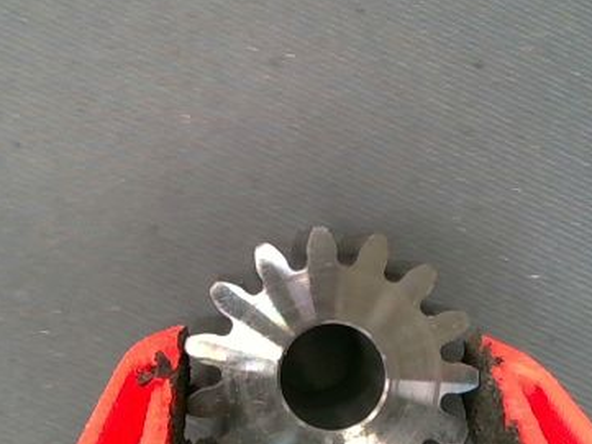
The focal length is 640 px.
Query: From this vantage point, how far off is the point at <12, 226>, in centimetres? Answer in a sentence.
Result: In camera coordinates, the point at <12, 226> has a depth of 11.5 centimetres.
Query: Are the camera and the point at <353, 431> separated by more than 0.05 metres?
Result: Yes.
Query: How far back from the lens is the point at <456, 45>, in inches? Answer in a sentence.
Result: From the lens, the point at <456, 45> is about 4.9 inches away.
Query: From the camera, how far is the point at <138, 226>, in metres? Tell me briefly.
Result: The point at <138, 226> sits 0.117 metres from the camera.
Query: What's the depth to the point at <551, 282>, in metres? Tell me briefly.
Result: The point at <551, 282> is at a depth of 0.124 metres.
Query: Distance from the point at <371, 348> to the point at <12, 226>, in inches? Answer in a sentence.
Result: The segment joining the point at <12, 226> and the point at <371, 348> has a length of 2.7 inches.
